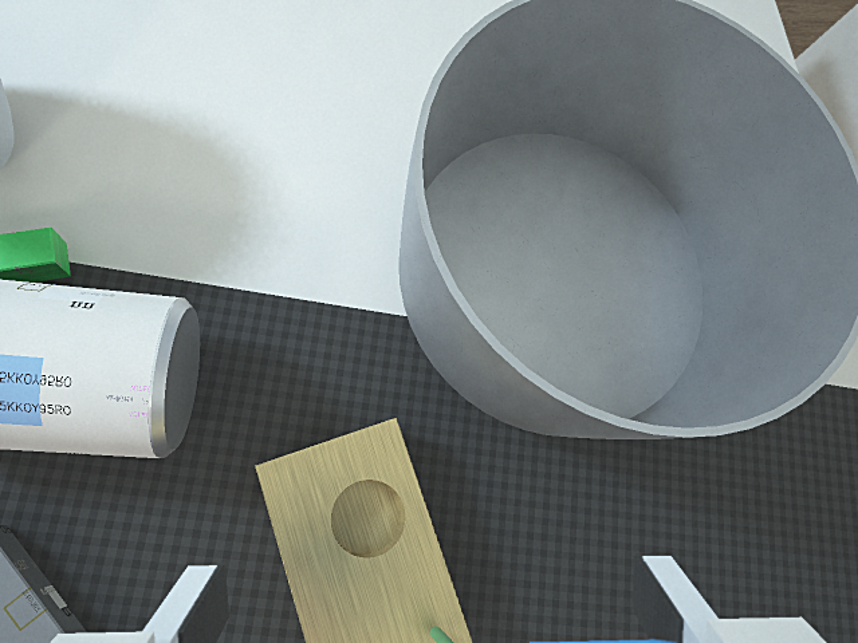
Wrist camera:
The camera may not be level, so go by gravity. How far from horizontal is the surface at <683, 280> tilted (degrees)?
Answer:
0 degrees
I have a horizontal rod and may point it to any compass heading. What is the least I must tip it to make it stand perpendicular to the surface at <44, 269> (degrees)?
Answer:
2 degrees
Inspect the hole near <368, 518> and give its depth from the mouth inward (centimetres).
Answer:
1.7 cm
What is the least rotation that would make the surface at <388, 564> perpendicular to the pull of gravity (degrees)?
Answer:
0 degrees
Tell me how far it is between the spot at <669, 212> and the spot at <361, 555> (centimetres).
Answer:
28.5 cm
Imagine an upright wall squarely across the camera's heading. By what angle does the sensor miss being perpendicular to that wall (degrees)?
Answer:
19 degrees
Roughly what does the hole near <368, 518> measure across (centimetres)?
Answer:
3.5 cm
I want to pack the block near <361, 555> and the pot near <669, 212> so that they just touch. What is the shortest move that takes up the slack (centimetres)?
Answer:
3.7 cm
